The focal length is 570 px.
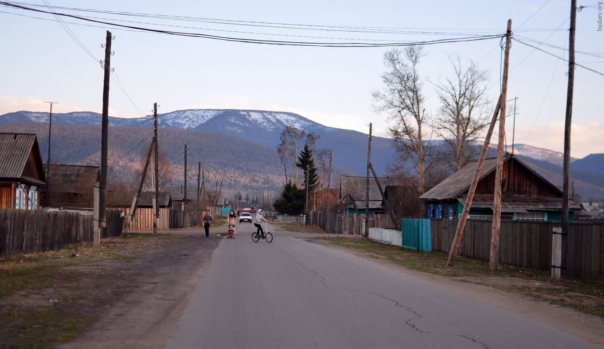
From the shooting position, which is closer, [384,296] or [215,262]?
[384,296]

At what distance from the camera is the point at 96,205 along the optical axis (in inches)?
1053

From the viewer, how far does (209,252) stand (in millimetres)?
24547

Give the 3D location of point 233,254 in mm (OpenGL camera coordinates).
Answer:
(-2747, -3200, -22828)

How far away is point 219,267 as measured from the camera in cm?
1742

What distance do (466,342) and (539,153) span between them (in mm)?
39747

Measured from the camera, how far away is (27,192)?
3403 cm

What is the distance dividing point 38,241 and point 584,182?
82.8 ft

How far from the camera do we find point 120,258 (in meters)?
20.3

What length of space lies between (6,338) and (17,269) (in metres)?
8.93

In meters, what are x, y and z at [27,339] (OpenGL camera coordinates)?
(-3.54, -2.13, -7.37)

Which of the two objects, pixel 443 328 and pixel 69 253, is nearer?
pixel 443 328

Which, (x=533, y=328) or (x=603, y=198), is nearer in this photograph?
(x=533, y=328)

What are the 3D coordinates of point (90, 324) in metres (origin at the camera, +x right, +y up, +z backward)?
(-3.13, -2.22, -8.47)

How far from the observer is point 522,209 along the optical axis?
36656 mm

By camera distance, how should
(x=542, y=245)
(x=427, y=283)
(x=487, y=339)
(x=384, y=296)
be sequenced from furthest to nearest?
(x=542, y=245) → (x=427, y=283) → (x=384, y=296) → (x=487, y=339)

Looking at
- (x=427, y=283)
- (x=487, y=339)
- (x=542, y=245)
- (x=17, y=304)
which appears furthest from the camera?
(x=542, y=245)

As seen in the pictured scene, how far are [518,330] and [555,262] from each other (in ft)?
30.0

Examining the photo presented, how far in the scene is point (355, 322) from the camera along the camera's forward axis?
8797 mm

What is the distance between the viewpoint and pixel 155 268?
17.2 metres

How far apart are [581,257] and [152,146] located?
33.7 m

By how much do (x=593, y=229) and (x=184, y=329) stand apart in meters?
13.1

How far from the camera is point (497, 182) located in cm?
1936
